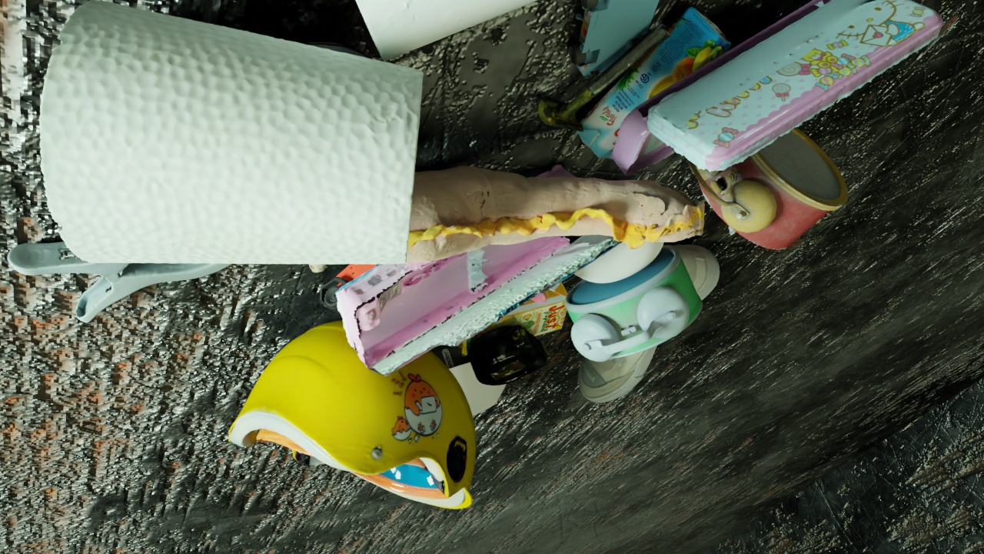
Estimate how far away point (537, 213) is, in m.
0.46
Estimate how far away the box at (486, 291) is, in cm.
57.3
